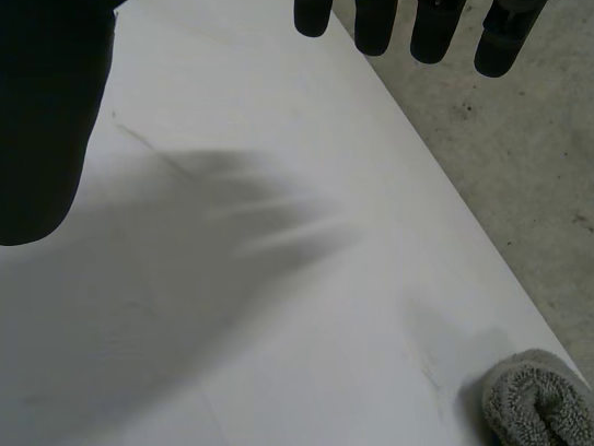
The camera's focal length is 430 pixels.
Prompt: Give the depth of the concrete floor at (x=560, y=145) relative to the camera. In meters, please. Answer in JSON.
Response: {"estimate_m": 0.547}

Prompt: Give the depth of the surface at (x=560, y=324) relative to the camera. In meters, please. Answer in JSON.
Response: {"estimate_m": 0.578}

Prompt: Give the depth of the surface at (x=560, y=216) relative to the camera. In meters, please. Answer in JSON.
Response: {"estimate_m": 0.559}

